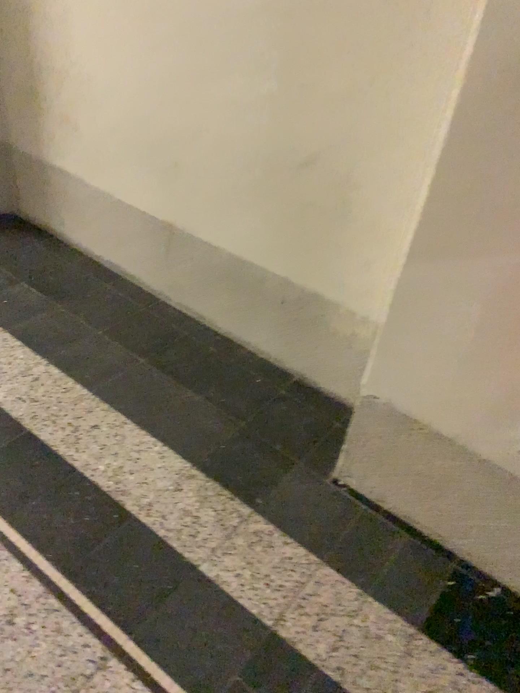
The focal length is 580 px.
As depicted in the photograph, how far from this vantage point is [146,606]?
1.18 metres

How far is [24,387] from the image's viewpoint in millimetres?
1647

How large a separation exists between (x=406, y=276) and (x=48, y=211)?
5.47ft

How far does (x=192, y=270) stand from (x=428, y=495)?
1025 millimetres

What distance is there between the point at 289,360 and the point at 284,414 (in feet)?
0.66

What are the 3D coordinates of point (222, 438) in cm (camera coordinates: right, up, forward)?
(-10, -27, 158)

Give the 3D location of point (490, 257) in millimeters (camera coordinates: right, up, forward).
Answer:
(411, 146, 1023)

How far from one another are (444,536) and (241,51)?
4.26 ft

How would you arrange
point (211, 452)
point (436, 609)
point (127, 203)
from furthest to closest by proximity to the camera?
point (127, 203)
point (211, 452)
point (436, 609)

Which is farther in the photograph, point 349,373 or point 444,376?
point 349,373

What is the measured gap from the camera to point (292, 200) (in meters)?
1.56

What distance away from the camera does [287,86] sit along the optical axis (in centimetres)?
142

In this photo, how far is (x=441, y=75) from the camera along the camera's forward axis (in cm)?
118

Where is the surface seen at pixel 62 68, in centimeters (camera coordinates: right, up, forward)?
(-65, 90, 190)

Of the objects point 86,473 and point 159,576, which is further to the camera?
point 86,473

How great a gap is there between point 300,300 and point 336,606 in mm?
820

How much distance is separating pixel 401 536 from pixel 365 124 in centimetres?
99

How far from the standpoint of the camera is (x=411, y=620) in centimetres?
124

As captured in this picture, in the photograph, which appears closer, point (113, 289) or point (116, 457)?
point (116, 457)

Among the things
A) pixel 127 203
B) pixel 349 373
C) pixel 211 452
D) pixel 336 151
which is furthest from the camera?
pixel 127 203

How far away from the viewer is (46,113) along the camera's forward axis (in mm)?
2059

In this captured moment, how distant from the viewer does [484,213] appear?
1.00 m

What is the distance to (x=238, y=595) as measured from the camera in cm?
123
